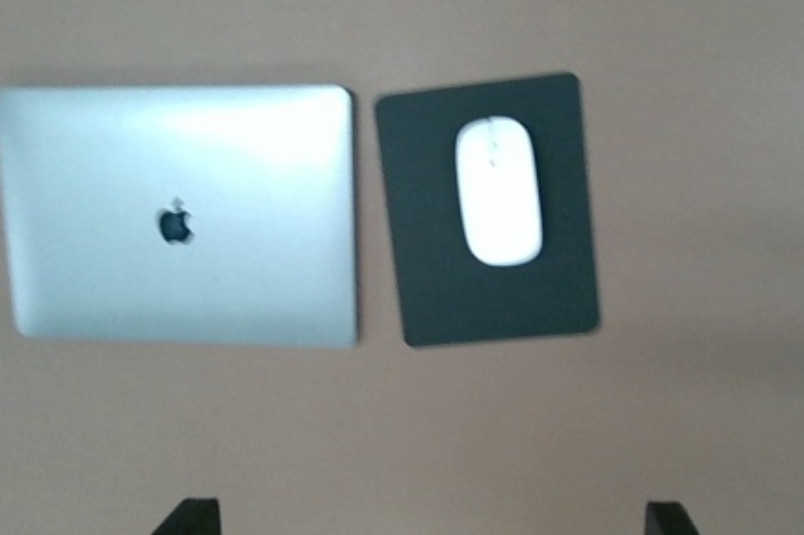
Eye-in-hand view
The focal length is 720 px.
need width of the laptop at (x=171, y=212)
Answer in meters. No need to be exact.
0.21 meters

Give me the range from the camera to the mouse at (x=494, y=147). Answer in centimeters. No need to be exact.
55 centimeters

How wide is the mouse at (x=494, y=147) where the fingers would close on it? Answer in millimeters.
60 millimeters

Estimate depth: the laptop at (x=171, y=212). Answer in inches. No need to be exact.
23 inches

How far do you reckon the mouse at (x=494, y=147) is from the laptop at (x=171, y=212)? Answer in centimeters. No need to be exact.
27 centimeters

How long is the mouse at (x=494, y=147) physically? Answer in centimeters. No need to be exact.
12 centimeters

